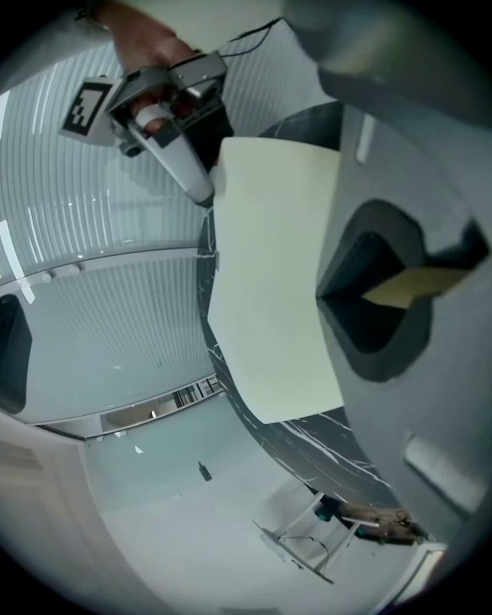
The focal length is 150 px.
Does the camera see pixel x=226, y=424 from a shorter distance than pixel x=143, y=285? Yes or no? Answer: no
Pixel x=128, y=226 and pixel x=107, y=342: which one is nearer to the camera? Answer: Pixel x=128, y=226, it seems.
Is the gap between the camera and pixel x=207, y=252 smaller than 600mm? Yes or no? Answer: yes
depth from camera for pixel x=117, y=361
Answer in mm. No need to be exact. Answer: Roughly 575mm.
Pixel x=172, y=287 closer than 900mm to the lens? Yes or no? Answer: yes
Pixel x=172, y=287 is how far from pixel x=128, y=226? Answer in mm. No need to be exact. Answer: 266mm
